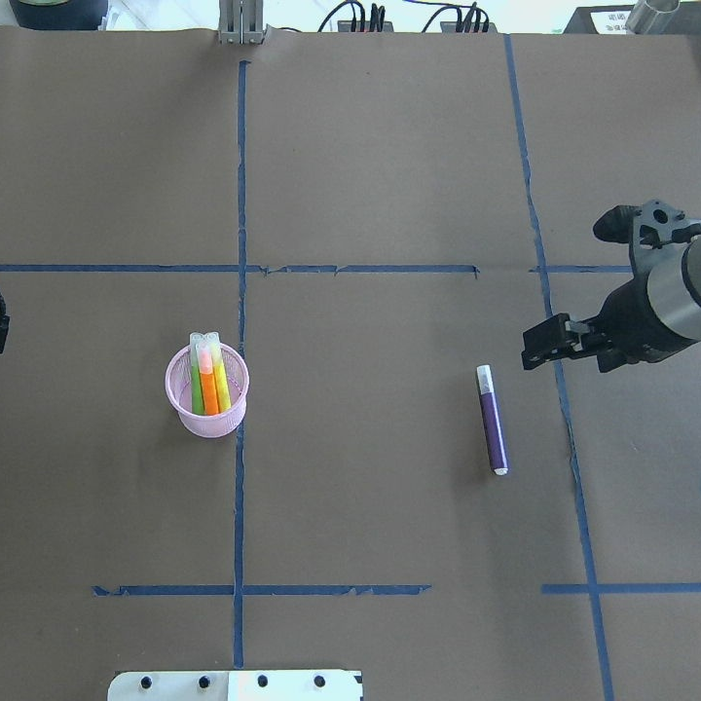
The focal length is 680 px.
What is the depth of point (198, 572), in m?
0.76
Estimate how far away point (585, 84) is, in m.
1.02
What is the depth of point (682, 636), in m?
0.74
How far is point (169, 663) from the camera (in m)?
0.73
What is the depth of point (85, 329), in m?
0.87
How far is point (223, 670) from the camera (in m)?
0.72
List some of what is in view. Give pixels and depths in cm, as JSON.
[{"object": "orange black connector strip", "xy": [353, 25], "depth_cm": 113.3}, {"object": "small metal cup", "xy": [647, 17], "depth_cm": 107.3}, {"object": "aluminium frame post", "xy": [239, 21], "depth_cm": 99.2}]
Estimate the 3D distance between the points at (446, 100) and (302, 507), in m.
0.63
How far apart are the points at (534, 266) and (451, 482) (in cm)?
31.8
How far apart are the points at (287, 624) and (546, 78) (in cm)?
85.5
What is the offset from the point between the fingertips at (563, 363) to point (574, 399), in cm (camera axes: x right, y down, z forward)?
5.5, 4.6, 9.1
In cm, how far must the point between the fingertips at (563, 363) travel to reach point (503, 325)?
13.7
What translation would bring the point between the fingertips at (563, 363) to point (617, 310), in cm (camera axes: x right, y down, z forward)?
-1.1, -5.1, -13.3
